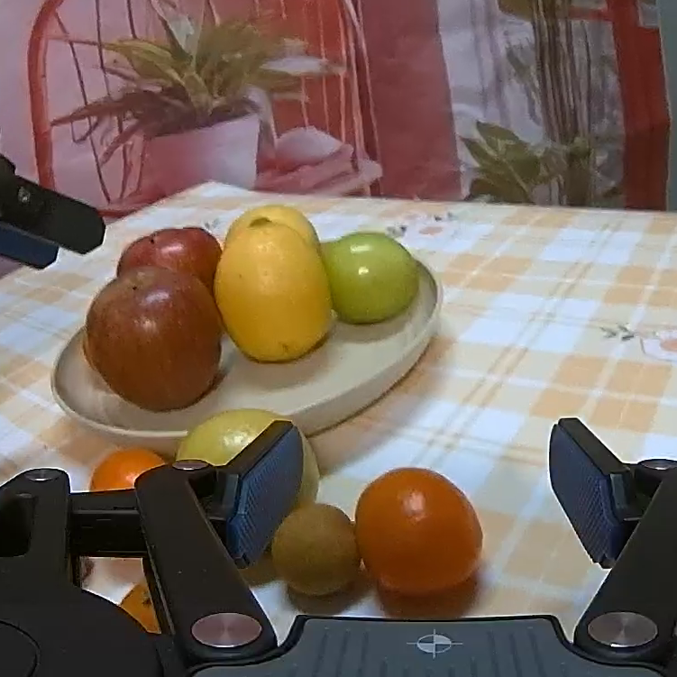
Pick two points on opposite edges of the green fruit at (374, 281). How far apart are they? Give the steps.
Physical size: about 4.5 cm
Endpoints: (363, 232), (383, 320)
Size in the image = sqrt((383 - 363)^2 + (320 - 232)^2) = 90 px
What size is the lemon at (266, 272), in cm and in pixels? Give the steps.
Physical size: about 6.5 cm
Endpoints: (253, 223), (291, 359)
Size in the image = sqrt((291 - 253)^2 + (359 - 223)^2) = 141 px
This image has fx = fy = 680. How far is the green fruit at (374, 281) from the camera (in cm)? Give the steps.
Distance = focal length * physical size / size in the image = 680 * 4.5 / 90 = 34.0 cm
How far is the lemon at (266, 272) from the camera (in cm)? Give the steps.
Distance = focal length * physical size / size in the image = 680 * 6.5 / 141 = 31.3 cm
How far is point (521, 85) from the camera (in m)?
0.914
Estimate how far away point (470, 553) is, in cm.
17.6
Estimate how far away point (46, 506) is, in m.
0.074
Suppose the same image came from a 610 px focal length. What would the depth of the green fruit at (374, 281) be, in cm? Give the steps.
Distance = focal length * physical size / size in the image = 610 * 4.5 / 90 = 30.5 cm
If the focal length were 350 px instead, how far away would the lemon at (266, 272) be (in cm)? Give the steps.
Distance = focal length * physical size / size in the image = 350 * 6.5 / 141 = 16.1 cm
